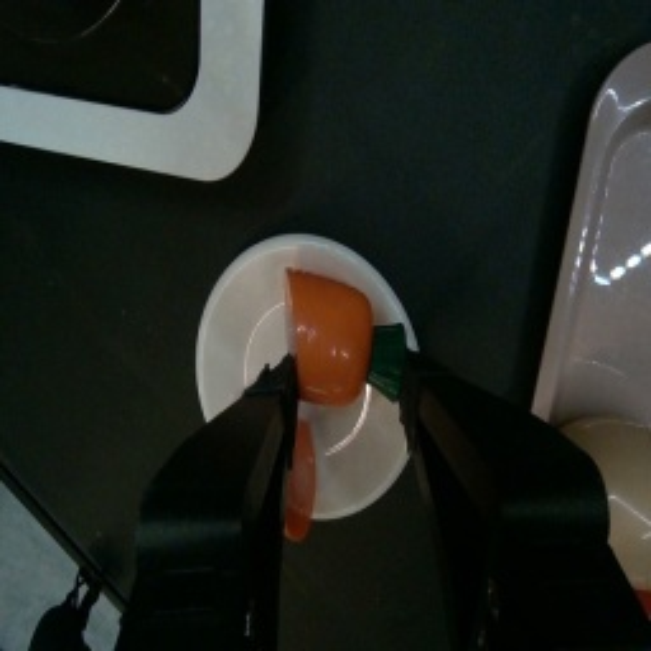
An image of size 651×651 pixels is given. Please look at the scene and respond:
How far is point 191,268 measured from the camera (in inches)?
7.11

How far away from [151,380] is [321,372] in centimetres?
10.7

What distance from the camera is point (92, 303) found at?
19.6 cm

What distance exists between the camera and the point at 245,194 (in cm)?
16.8

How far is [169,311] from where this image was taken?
188 millimetres

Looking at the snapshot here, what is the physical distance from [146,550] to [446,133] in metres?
0.14

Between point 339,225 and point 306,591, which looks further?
point 306,591

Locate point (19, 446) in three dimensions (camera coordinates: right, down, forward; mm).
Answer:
(-180, 54, 231)

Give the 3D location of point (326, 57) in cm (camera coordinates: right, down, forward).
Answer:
(0.0, -7.6, 15.1)

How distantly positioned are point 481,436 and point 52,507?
0.847 ft

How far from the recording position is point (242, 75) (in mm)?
124

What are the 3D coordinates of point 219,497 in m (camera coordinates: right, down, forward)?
(-0.020, 0.024, 0.073)

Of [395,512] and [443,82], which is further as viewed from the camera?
[395,512]

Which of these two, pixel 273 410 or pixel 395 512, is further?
pixel 395 512

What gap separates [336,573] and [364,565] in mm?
15

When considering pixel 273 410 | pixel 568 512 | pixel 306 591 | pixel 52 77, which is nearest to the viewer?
pixel 568 512

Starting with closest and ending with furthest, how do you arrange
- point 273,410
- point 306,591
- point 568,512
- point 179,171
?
point 568,512, point 273,410, point 179,171, point 306,591

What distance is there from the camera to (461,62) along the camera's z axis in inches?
5.57

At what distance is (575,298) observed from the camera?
14.3 cm

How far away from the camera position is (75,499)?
231 mm

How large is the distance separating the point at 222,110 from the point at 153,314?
9.3 centimetres

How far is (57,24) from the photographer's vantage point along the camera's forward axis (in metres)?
0.16

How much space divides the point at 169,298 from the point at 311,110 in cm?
9.2
